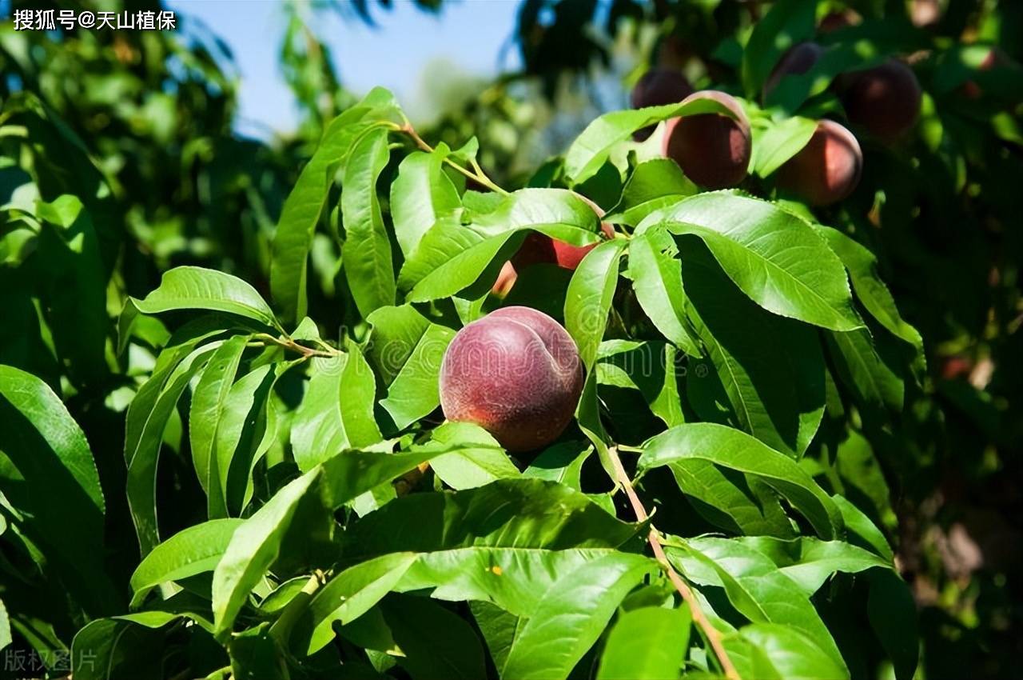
**Estimate, in the real 3D scene, the distance from the green leaf at [315, 200] to the red peach at [512, 377]. (in inches) Number only.**
7.4

**Before I pick it up, is the red peach at [512, 377] wider than 4 in?**
no

**distance camera the red peach at [512, 377]
(in inches) Number only.**
24.0

